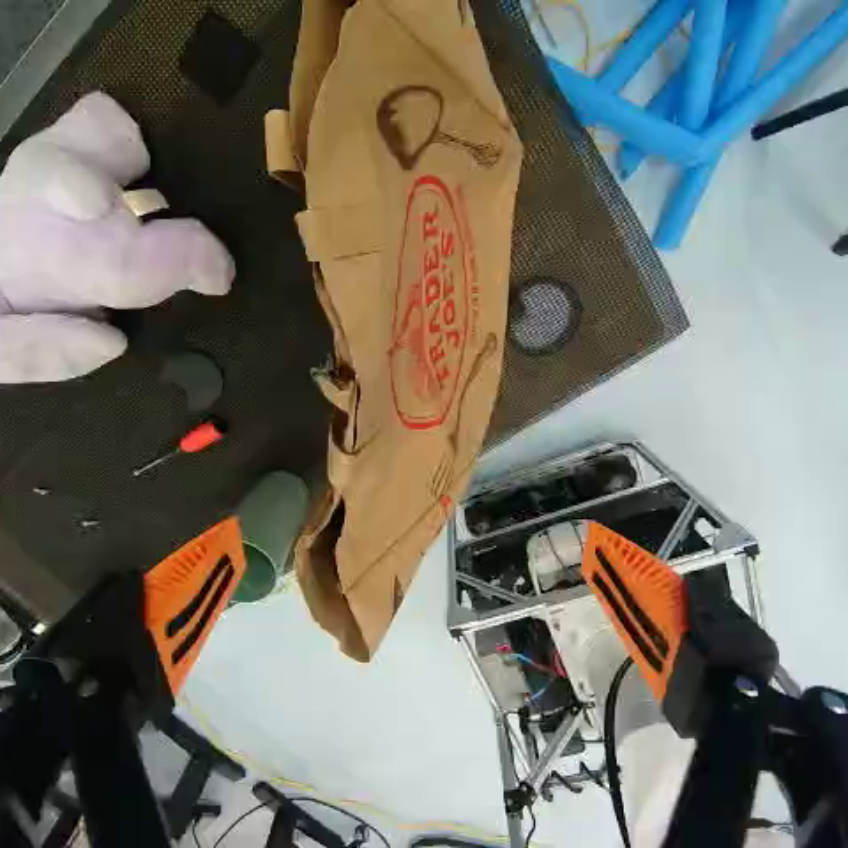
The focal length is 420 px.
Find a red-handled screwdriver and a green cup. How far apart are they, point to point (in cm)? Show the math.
Red-handled screwdriver: at (207, 433), depth ≈ 55.0 cm
Green cup: at (274, 507), depth ≈ 50.7 cm
Difference in the image plane ≈ 13.6 cm
Depth difference = 55.0 - 50.7 = 4.3 cm
Distance = sqrt(difference in the image plane^2 + depth difference^2) = sqrt(13.6^2 + 4.3^2) = 14.3 cm
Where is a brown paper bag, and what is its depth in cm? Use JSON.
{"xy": [400, 136], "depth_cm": 22.7}
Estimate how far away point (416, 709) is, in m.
1.679
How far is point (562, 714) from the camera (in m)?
0.910
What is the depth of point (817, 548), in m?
1.287
